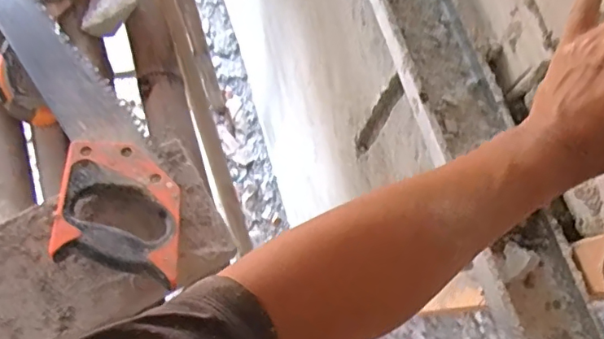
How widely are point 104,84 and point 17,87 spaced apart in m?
0.11

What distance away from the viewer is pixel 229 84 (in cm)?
242.5

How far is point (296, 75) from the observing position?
138.5cm

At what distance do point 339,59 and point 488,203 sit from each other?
728 millimetres

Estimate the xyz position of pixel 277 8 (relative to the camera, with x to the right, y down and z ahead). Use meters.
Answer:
(-0.070, -0.425, 1.415)

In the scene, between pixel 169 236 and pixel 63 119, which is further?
pixel 63 119

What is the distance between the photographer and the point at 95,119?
52.7 cm

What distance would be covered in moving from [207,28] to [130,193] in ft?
6.78

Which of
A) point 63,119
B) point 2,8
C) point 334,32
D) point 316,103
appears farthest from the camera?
point 316,103

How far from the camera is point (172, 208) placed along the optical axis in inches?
18.85

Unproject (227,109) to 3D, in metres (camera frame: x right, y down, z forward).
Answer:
(-0.345, -0.273, 2.402)

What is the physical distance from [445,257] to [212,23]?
2.32 m

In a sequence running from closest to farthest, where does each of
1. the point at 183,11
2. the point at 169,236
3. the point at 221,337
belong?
the point at 221,337
the point at 169,236
the point at 183,11

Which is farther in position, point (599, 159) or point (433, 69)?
point (433, 69)

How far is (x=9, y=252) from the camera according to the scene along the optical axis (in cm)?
49.0

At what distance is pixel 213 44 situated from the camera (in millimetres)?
2445

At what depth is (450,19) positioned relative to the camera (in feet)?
1.85

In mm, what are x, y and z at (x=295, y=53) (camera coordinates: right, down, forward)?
(-20, -291, 1344)

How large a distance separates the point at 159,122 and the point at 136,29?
0.13m

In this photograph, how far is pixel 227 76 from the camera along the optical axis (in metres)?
2.41

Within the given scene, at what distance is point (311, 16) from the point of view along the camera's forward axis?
3.637ft
